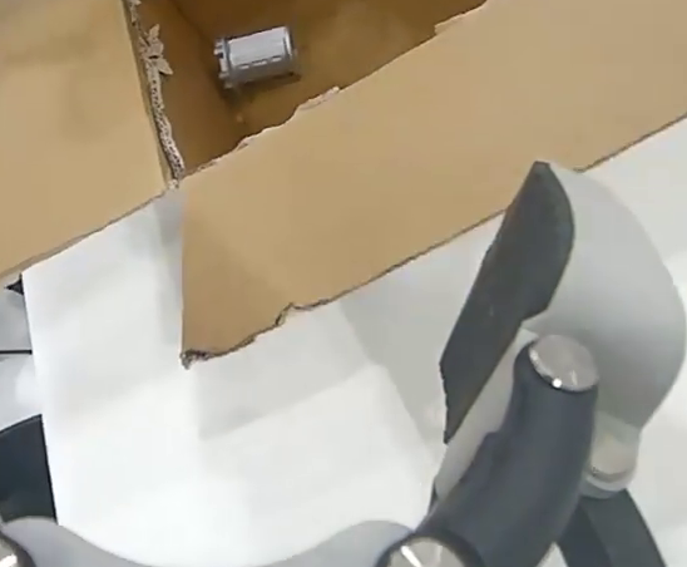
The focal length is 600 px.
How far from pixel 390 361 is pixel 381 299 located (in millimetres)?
37

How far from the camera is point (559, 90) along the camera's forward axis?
0.202 m

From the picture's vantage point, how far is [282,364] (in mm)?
397

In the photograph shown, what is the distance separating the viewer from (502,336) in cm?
9.1

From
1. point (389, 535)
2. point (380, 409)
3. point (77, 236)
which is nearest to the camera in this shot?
point (389, 535)

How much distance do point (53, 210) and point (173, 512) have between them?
0.653ft

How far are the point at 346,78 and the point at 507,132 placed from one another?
31.4 cm

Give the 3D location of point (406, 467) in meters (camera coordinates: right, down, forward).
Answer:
(0.030, 0.096, 0.353)

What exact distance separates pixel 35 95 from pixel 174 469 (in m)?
0.248

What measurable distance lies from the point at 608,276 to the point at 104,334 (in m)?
0.424

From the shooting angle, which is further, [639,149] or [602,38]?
[639,149]

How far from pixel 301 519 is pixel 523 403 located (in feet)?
1.012

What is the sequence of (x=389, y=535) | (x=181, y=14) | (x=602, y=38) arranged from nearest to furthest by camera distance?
(x=389, y=535), (x=602, y=38), (x=181, y=14)

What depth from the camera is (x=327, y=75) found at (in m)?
0.501

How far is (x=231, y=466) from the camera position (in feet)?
1.263

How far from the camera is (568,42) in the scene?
0.209 meters

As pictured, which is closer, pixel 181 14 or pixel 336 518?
pixel 336 518

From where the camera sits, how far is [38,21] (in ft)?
1.240

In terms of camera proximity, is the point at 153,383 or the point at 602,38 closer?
the point at 602,38

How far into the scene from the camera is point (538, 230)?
0.309 feet

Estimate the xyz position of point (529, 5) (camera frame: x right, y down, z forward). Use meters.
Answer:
(0.072, -0.102, 0.226)

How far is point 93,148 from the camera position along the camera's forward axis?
30.1 cm

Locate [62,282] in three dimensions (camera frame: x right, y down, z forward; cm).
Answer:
(-23.1, 0.9, 47.8)
